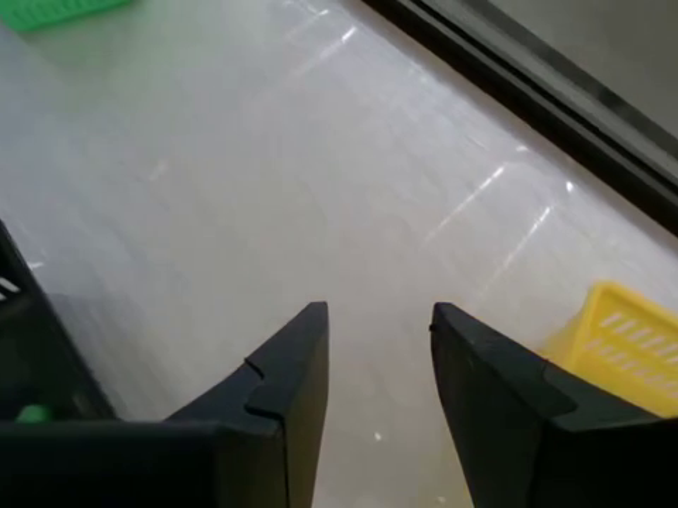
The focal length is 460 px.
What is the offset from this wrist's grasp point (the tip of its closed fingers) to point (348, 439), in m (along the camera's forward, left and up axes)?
(0.115, 0.008, -0.073)

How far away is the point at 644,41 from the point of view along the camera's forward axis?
153.0cm

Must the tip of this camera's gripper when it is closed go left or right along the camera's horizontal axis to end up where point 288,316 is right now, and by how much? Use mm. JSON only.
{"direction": "left", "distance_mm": 39}

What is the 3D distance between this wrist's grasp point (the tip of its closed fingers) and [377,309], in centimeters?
14.1

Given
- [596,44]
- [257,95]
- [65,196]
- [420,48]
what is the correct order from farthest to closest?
[596,44] > [420,48] > [257,95] > [65,196]

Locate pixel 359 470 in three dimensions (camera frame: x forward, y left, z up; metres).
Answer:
(0.220, -0.010, -0.103)

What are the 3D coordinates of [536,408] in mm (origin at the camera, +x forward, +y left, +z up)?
(62, -27, -21)

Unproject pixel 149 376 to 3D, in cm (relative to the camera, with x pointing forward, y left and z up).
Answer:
(22.8, 9.4, -6.0)

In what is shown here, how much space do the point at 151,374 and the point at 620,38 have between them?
1851mm

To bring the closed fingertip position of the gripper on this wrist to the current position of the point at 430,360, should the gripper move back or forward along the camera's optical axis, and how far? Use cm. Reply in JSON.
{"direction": "forward", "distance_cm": 13.3}

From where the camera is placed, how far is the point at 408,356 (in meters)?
0.241

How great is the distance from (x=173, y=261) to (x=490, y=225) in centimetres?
18.4

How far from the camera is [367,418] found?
22.9 centimetres

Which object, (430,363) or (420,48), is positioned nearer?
(430,363)

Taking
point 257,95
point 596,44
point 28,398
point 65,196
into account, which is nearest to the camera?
point 28,398

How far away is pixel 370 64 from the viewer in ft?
1.027

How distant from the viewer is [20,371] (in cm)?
22.1

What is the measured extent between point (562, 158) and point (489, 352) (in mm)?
260

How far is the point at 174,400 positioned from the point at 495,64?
28.3cm

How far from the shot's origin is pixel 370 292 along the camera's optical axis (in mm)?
253

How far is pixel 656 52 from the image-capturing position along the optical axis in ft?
4.967

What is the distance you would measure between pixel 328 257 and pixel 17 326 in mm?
159

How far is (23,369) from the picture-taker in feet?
0.726

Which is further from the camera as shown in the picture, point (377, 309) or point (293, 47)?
point (293, 47)

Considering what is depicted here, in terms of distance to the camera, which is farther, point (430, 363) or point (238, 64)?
point (238, 64)

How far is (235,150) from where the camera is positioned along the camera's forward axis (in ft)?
0.916

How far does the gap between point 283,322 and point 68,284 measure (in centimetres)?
11.4
